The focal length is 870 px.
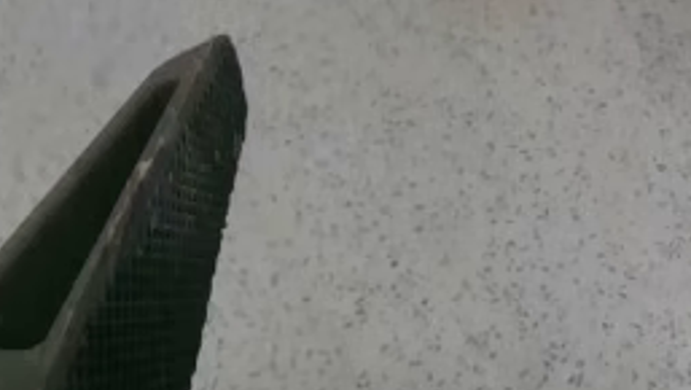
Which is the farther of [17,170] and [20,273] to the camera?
[17,170]

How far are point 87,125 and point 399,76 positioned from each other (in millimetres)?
160

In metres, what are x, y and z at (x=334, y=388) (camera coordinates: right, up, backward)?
(-0.002, -0.072, -0.342)

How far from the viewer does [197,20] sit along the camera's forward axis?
0.509 m

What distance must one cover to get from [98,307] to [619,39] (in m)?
0.386

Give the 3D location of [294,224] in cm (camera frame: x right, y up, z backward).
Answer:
(-2.0, -1.2, -39.7)

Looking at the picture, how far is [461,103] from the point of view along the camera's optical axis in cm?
42.1

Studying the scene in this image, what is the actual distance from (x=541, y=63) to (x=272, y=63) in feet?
0.469

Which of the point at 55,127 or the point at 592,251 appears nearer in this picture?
the point at 592,251

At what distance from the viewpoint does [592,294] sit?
0.339m

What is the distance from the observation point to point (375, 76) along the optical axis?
17.62 inches

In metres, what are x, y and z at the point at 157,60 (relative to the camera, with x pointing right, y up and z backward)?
(-0.100, 0.074, -0.492)

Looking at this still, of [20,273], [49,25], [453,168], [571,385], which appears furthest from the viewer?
[49,25]

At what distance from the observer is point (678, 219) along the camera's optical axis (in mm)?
352

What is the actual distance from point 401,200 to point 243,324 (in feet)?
0.276

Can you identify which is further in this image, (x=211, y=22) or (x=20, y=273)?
(x=211, y=22)

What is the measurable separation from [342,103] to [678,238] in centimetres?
17.8

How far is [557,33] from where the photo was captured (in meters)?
0.440

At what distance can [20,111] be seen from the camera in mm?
488

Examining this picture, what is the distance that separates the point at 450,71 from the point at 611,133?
9.2cm

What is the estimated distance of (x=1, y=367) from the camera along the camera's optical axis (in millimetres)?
84

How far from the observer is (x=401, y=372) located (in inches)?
13.33

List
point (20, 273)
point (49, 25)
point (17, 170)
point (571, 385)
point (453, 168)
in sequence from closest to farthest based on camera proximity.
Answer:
point (20, 273) < point (571, 385) < point (453, 168) < point (17, 170) < point (49, 25)
